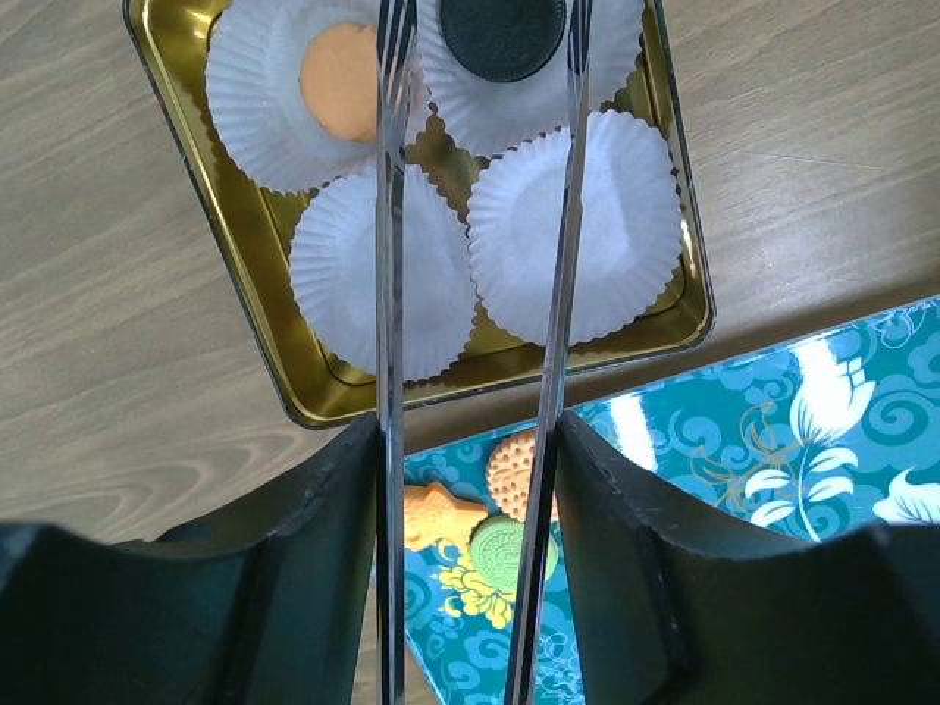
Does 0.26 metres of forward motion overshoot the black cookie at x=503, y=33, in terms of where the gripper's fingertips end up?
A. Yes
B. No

A

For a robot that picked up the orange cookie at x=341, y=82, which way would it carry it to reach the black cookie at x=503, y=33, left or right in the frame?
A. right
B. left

A

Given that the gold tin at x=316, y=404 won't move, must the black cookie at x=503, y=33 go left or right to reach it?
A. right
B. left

B

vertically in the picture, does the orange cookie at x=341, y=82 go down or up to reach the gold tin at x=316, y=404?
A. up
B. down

B

